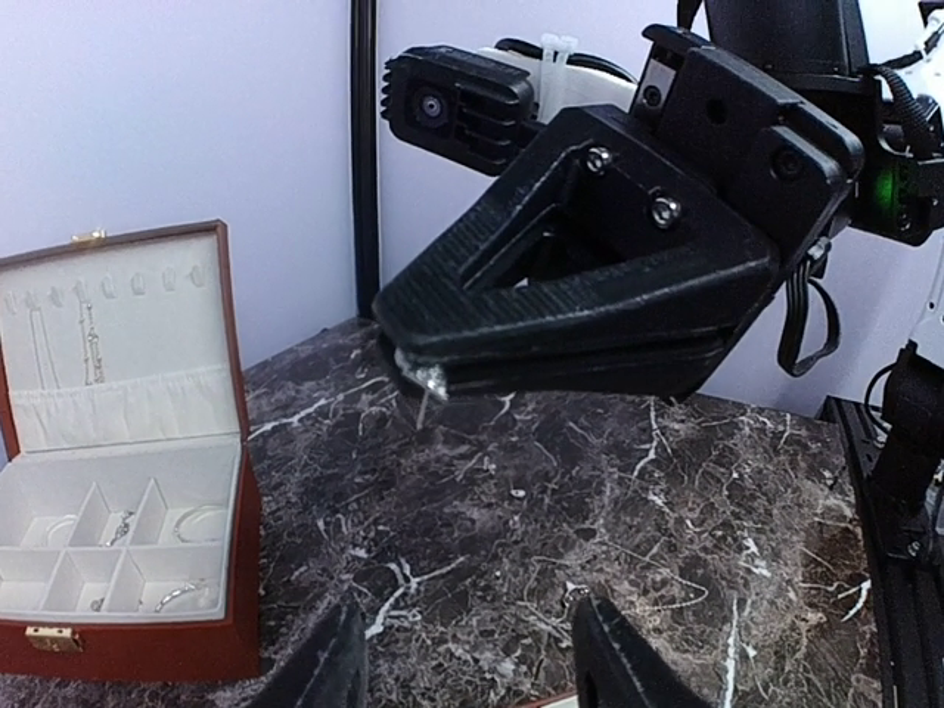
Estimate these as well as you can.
1. State the distance between the gripper fingertips and the jewelry box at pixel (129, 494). Give it in mm.
375mm
